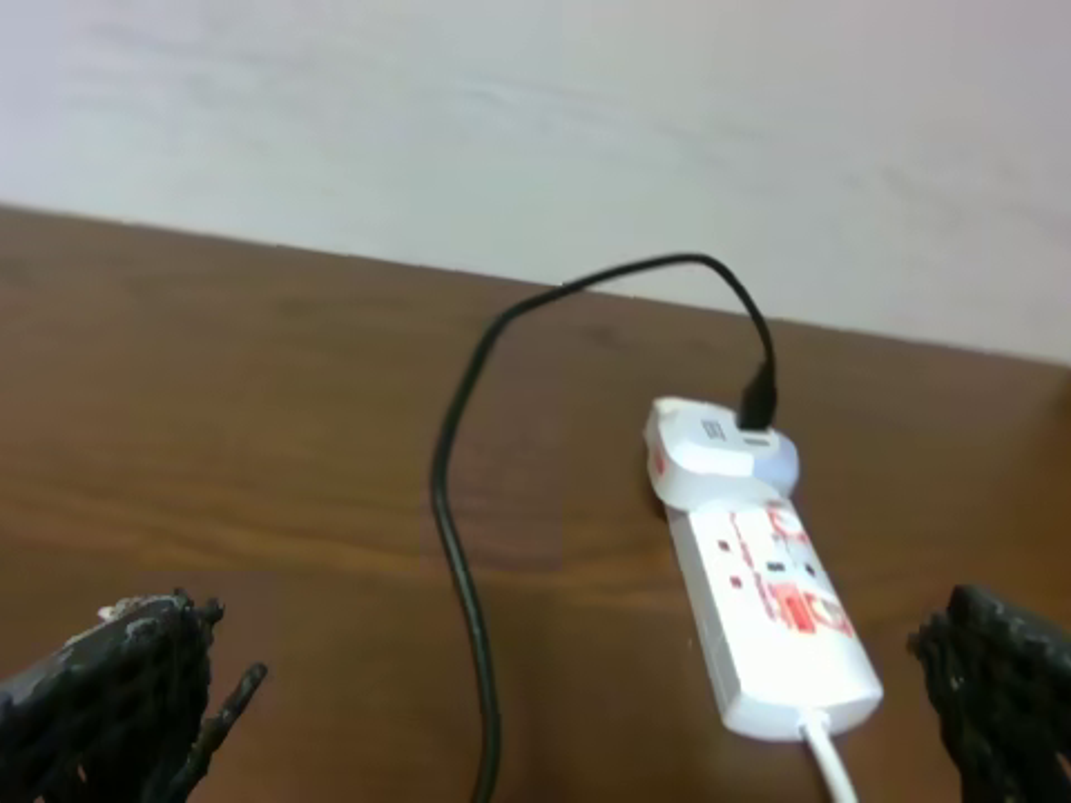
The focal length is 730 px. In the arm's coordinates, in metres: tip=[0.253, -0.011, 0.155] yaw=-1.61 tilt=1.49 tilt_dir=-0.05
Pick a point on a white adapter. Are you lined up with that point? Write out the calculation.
White adapter: at (797, 690)
Going straight down, the gripper lands: below the image
Error right in the image ≈ 0.115 m
Error up in the image ≈ 0.122 m
Image right, in the arm's axes = (cos(yaw), sin(yaw)) = (cos(-1.61), sin(-1.61)) = (-0.039, -0.999)
Image up, in the arm's axes = (-sin(yaw), cos(yaw)) = (0.999, -0.039)
Move = error right * image right + error up * image up = 0.115 * (-0.039, -0.999) + 0.122 * (0.999, -0.039) = (0.117, -0.120) m
Target = tip + move = (0.253, -0.011) + (0.117, -0.120) = (0.370, -0.131) m
Length of the move = sqrt(0.117^2 + (-0.120)^2) = 0.168 m
Lined up (within 0.02 m)? 0.168 >= 0.02, so no
